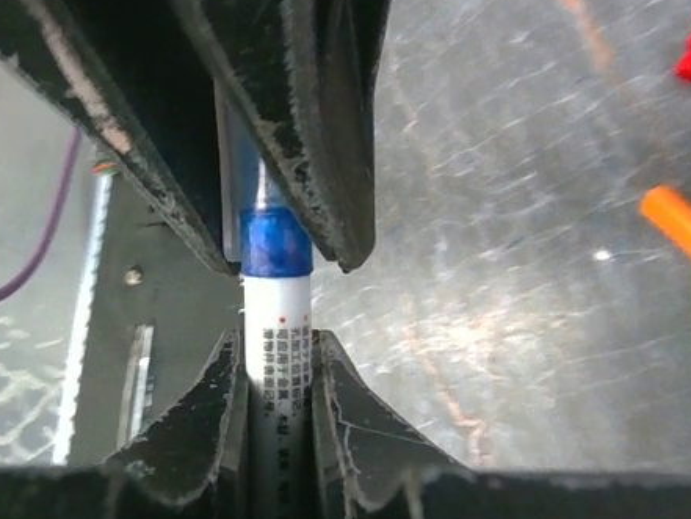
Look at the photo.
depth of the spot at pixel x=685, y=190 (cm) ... 25.4
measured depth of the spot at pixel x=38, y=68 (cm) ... 7.6
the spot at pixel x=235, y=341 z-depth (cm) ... 13.1
